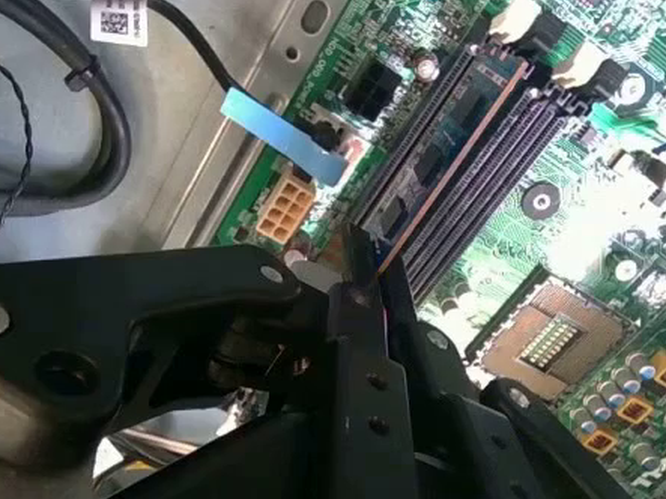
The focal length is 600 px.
Q1. For the ram at (439, 163) and the spot at pixel (570, 403), whose distance to the camera is larger?
A1. The spot at pixel (570, 403)

Q2. For the spot at pixel (566, 160) and the spot at pixel (570, 57), whose distance to the camera is larger?
A2. The spot at pixel (566, 160)

Q3. For the spot at pixel (151, 356) and the spot at pixel (596, 36), whose distance to the camera is larger?
A3. The spot at pixel (596, 36)

Q4. What's the depth of the spot at pixel (520, 199) in this frame?
A4. 18.2 cm

Q5. What's the spatial distance between the spot at pixel (570, 403) and the ram at (439, 163)?
A5. 11.1 cm

Q6. Range to the spot at pixel (495, 200)?
A6. 17.7 cm

